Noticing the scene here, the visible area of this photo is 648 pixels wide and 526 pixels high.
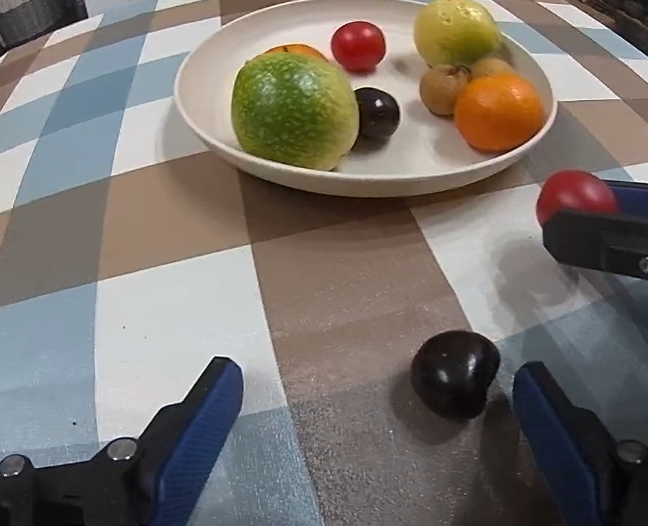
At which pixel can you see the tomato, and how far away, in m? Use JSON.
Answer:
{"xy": [574, 195], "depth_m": 0.122}

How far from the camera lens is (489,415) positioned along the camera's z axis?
11.9cm

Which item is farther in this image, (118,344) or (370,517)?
(118,344)

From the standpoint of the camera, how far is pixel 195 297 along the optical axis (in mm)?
151

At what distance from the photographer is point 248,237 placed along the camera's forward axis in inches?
6.55

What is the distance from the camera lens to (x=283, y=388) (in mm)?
129

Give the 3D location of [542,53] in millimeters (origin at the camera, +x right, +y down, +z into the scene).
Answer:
(165, -163, 265)

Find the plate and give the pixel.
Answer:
[197, 109]

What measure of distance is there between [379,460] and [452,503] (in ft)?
0.083

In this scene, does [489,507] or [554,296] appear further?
[554,296]

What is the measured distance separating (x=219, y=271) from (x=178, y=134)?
99 mm

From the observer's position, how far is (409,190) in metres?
0.153

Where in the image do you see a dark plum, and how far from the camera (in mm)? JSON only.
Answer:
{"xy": [454, 373], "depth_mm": 108}

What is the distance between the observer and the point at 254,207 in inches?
6.93

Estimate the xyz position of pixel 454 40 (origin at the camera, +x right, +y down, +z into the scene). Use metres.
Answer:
(0.069, -0.123, 0.201)

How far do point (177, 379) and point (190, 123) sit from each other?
0.342ft

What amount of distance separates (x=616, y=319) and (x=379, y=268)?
0.096m

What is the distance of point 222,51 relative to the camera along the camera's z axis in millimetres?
230

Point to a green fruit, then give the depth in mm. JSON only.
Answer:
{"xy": [293, 109], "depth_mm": 144}

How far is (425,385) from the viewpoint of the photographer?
0.367 feet
